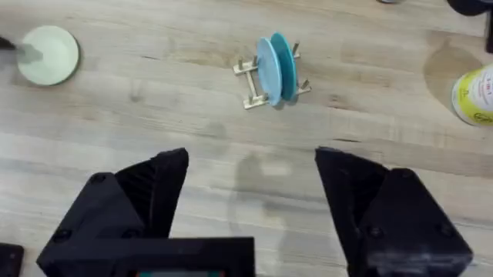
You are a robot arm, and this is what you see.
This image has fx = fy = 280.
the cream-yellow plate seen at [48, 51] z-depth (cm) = 53.6
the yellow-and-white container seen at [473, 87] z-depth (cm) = 48.1
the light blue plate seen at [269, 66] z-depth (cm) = 46.0
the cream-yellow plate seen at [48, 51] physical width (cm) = 11.7
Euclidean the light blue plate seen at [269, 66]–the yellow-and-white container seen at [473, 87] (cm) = 35.2
